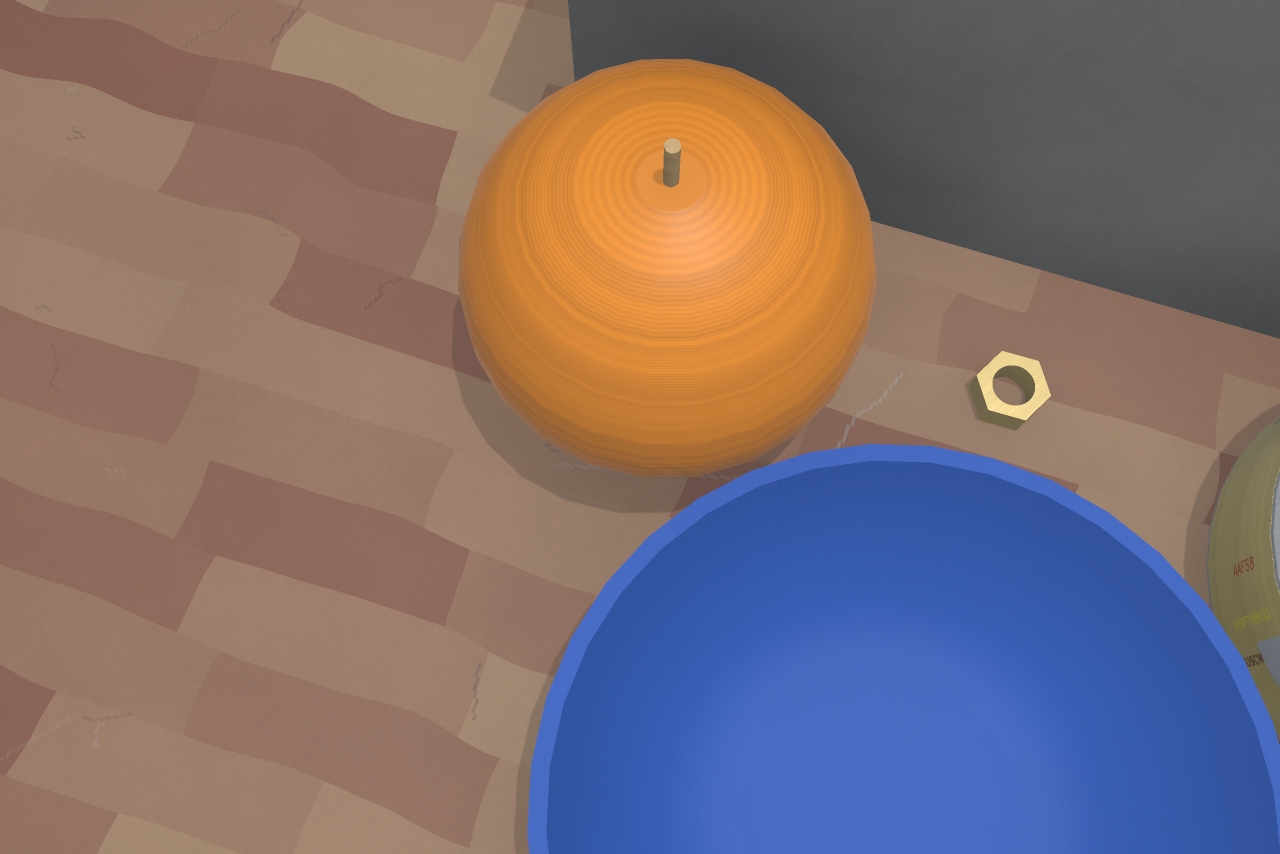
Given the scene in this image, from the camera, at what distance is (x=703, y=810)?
9.03 inches

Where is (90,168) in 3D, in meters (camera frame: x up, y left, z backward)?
(0.055, 0.117, -0.273)

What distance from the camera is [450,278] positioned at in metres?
0.265

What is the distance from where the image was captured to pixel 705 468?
0.218 m

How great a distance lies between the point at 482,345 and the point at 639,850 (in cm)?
9.0

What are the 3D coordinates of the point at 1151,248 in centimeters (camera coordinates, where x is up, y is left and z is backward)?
(3.4, -9.8, -24.5)

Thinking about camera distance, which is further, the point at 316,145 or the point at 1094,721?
the point at 316,145

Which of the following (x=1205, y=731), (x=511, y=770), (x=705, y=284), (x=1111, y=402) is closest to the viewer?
(x=705, y=284)

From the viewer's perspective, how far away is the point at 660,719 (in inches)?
8.95

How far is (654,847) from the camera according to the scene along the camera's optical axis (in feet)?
0.729

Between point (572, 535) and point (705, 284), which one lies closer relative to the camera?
point (705, 284)

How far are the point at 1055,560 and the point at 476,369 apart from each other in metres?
0.116

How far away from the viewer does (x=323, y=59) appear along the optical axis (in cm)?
28.1

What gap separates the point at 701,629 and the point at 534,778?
0.140 ft

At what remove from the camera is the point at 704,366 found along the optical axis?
198mm

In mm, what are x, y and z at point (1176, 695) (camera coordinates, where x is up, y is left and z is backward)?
(-46, -91, -218)

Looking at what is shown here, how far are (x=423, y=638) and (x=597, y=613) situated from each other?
4.6cm

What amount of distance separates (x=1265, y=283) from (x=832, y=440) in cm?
8.7

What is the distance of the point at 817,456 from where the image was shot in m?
0.221

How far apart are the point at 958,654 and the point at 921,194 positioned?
3.52 inches

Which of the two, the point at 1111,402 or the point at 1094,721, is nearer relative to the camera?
the point at 1094,721

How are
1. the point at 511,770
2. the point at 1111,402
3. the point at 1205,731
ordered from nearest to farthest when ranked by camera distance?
the point at 1205,731 → the point at 511,770 → the point at 1111,402

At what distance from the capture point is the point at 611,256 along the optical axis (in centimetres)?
19.5
